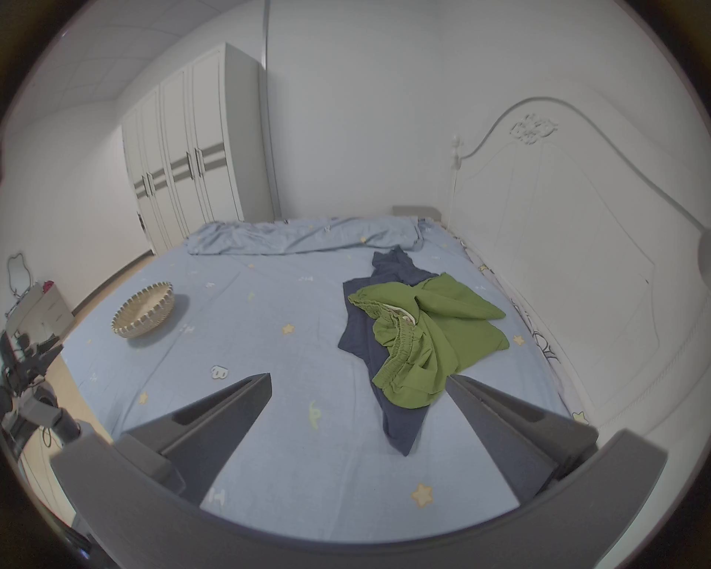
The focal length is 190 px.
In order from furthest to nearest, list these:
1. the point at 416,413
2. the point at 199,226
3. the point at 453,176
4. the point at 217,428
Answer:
1. the point at 199,226
2. the point at 453,176
3. the point at 416,413
4. the point at 217,428

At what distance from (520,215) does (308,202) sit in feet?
5.604

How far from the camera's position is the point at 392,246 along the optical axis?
850 millimetres

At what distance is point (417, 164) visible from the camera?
57.38 inches

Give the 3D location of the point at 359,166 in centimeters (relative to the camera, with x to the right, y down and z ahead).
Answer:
(4.0, -103.3, 152.8)

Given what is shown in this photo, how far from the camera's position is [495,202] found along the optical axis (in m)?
0.610

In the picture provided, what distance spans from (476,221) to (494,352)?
65.7 centimetres

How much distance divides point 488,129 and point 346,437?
1.104m

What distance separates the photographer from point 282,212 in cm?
182.5

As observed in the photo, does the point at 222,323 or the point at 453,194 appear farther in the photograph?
the point at 453,194

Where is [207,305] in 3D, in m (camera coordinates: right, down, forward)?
(-0.499, 0.070, 0.552)

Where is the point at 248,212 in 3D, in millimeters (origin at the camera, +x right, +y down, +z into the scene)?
(-882, -597, 1411)

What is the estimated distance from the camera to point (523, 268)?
0.484 meters

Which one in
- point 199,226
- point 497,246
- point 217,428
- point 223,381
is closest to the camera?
point 217,428

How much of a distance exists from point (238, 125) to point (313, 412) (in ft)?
6.014

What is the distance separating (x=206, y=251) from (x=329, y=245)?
2.398 feet

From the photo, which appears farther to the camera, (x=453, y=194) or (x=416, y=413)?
(x=453, y=194)

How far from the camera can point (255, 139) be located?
1.319 metres

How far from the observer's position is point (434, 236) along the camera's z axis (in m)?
0.977

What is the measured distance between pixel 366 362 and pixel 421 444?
0.614 feet

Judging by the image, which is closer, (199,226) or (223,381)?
(223,381)

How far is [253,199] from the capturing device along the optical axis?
1457mm

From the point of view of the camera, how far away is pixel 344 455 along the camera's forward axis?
241mm
